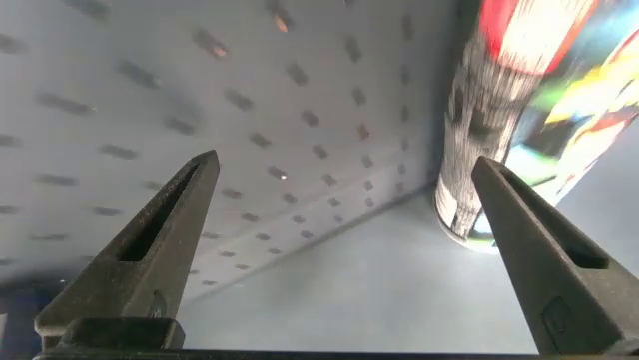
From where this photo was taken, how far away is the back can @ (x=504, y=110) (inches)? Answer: Approx. 5 in
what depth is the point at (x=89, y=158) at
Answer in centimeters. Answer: Approx. 12 cm
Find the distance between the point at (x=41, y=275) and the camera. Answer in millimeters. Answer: Approx. 155 mm
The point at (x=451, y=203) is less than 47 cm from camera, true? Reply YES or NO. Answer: YES
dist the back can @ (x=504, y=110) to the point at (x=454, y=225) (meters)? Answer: Approx. 0.10 m
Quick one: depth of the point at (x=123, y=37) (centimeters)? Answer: Approx. 9 cm
